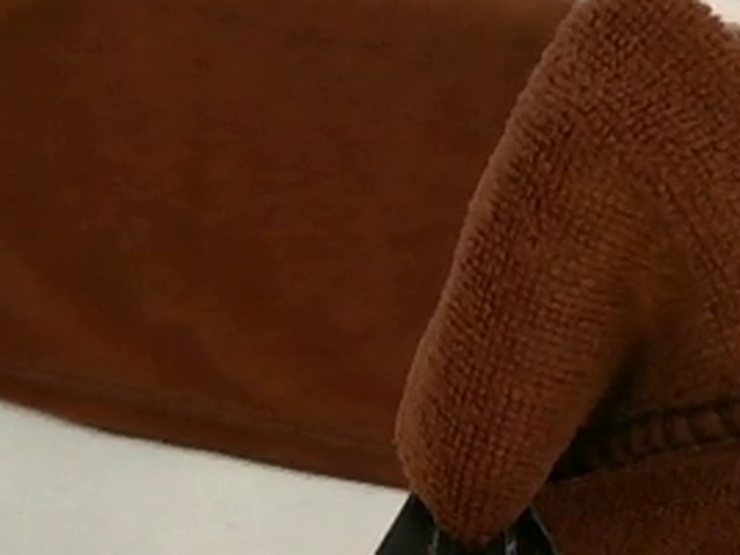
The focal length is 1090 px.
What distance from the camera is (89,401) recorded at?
0.344 metres

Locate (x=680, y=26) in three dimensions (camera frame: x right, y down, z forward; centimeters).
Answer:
(3.4, -2.8, 12.0)

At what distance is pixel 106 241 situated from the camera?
1.080 ft

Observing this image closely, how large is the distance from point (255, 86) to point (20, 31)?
0.068m

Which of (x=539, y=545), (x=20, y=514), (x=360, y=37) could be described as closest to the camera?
(x=539, y=545)

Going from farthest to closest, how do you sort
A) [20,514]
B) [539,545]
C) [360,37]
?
[20,514] → [360,37] → [539,545]

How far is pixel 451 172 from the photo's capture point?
0.306 metres

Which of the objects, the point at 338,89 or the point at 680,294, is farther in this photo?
the point at 338,89

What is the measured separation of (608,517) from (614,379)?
0.067ft

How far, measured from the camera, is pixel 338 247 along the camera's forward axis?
0.317 metres

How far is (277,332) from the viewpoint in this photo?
12.81 inches

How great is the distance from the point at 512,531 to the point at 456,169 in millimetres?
196

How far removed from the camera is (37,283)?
0.336 meters

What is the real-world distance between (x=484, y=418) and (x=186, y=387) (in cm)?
22.5

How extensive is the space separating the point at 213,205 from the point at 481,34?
0.296 feet

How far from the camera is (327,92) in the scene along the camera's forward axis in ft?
1.013

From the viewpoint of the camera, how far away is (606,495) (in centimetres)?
13.5

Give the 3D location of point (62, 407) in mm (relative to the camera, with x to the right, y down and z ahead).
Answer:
(-95, 41, 347)

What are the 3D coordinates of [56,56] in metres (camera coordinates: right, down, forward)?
(-0.087, -0.061, 0.321)

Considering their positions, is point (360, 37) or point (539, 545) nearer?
point (539, 545)

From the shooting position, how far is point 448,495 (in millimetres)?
120
